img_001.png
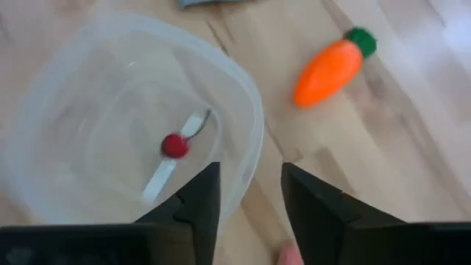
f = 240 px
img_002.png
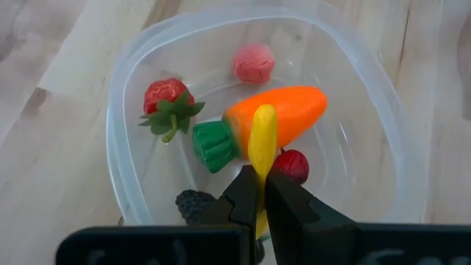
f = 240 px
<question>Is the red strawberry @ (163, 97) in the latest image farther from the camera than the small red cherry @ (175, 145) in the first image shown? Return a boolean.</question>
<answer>false</answer>
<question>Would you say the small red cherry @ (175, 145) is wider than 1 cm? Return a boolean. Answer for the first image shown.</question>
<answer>true</answer>
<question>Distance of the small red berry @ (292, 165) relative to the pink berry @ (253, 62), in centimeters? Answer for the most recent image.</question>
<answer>7.9 cm</answer>
